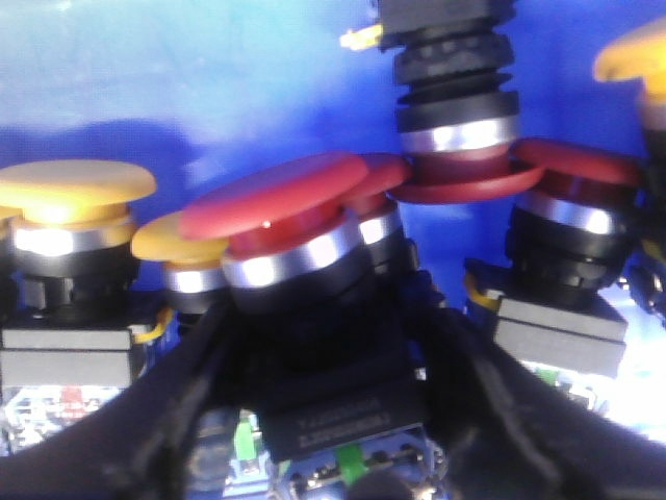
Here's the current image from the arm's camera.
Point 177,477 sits 71 millimeters from the camera.
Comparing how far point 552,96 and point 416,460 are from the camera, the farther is point 552,96.
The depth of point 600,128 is 147 millimeters.
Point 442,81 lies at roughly 113 millimeters from the camera.
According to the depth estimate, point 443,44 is 109 millimeters from the camera.
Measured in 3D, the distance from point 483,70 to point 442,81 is 9 millimeters.
